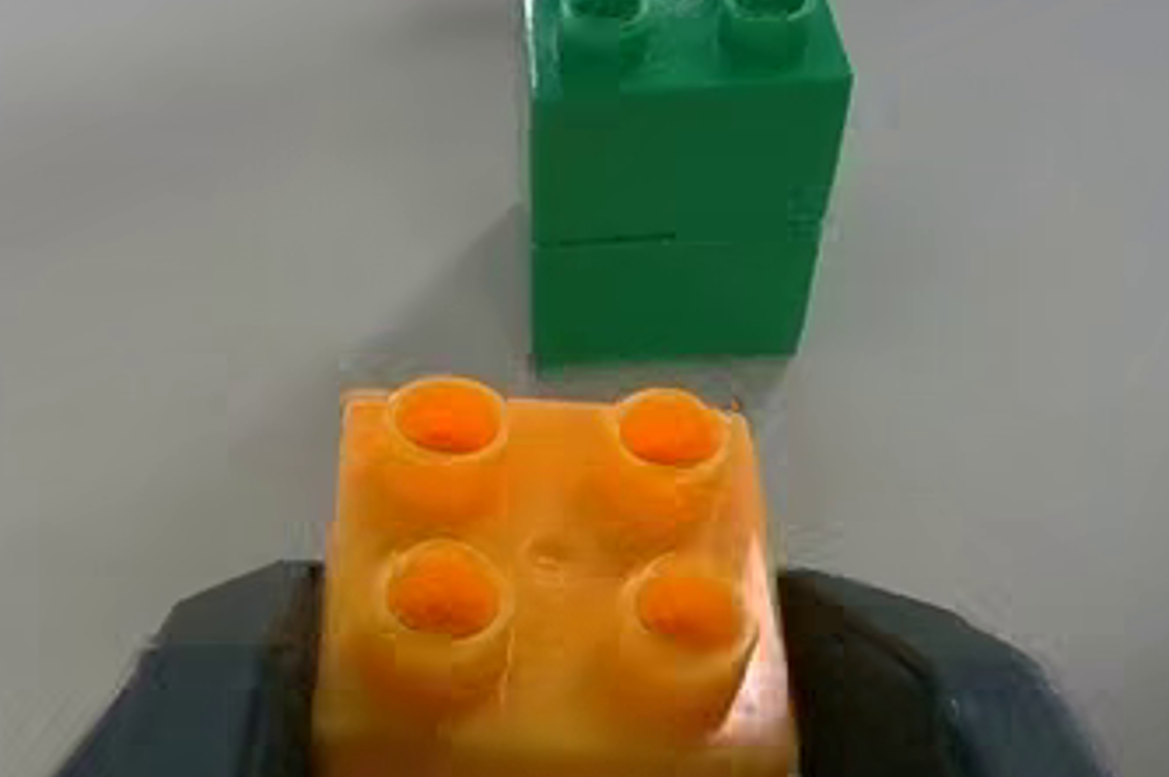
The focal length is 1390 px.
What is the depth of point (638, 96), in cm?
13.5
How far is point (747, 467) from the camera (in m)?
0.104
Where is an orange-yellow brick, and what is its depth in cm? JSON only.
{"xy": [547, 722], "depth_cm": 9.0}
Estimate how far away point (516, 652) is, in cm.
9.3
